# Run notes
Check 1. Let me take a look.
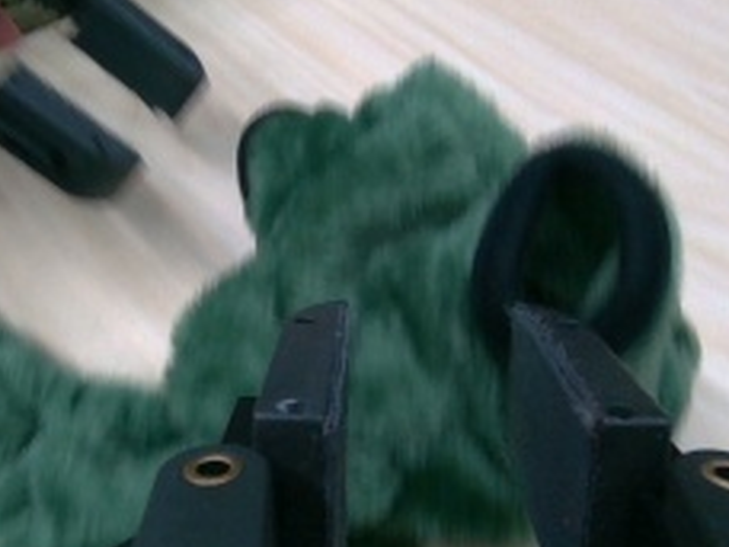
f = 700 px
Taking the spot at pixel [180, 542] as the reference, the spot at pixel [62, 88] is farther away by 25.1 cm.
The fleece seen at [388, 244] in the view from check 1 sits 17.3 cm from the camera.
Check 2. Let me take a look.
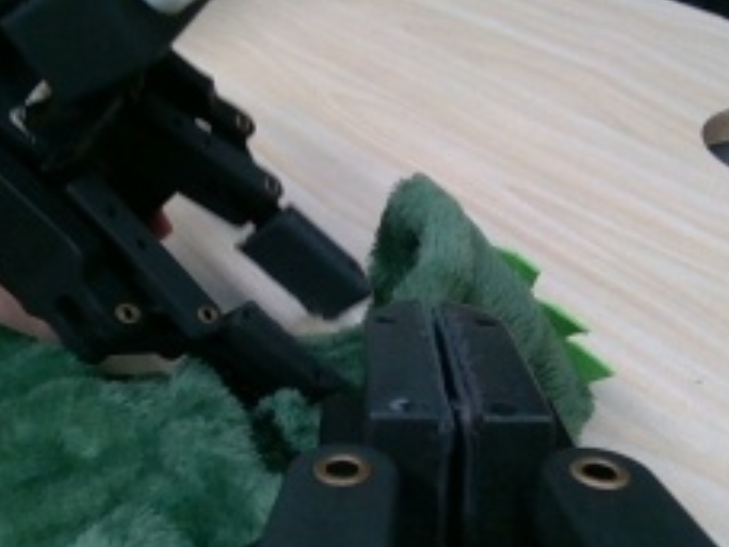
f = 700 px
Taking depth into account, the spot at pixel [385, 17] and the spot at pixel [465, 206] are 15.5 cm apart.
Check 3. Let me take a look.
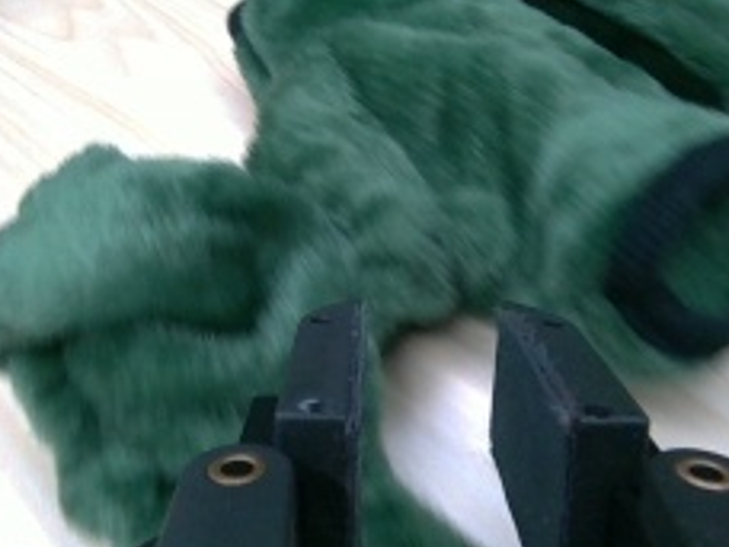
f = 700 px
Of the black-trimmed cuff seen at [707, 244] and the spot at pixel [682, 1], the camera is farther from the spot at pixel [682, 1].
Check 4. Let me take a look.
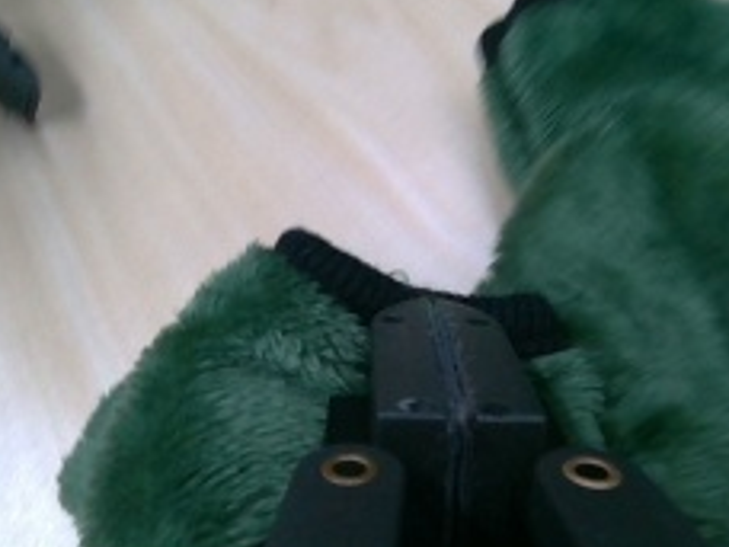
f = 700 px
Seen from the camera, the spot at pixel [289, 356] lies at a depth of 10.3 cm.
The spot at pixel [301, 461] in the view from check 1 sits 6.9 cm from the camera.
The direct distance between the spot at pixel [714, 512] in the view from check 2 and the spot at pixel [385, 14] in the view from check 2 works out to 29.5 cm.
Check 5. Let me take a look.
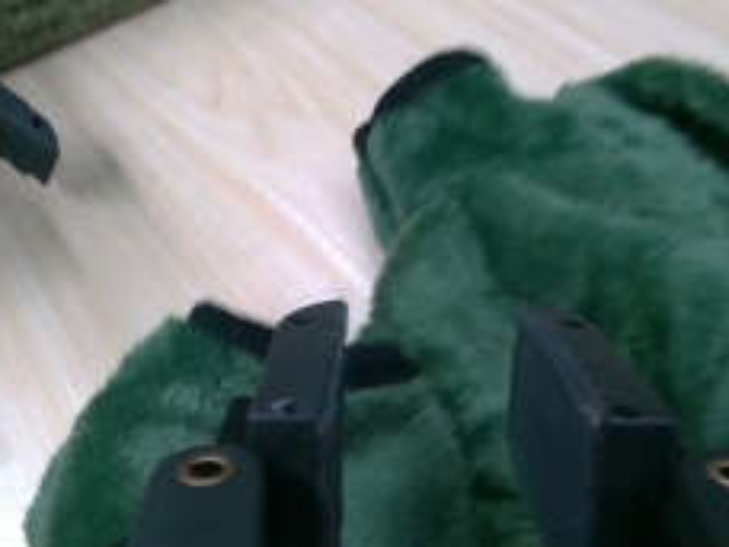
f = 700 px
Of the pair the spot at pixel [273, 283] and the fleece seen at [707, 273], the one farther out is the spot at pixel [273, 283].
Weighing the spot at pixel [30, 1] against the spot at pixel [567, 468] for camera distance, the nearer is the spot at pixel [567, 468].
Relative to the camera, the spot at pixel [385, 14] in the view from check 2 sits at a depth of 38.2 cm.
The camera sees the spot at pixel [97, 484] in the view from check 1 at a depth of 17.2 cm.
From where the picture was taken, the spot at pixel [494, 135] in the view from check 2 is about 30.6 cm away.
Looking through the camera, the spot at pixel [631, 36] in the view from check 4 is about 15.6 cm away.
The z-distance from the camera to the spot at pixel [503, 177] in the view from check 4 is 17.9 cm.
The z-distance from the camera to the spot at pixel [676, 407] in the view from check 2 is 21.1 cm.
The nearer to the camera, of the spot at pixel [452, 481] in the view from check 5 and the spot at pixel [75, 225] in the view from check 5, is the spot at pixel [452, 481] in the view from check 5.
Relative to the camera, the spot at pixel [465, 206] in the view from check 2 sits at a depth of 27.6 cm.
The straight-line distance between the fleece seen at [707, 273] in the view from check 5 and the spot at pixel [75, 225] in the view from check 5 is 19.9 cm.
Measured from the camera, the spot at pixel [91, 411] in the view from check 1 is 18.4 cm away.
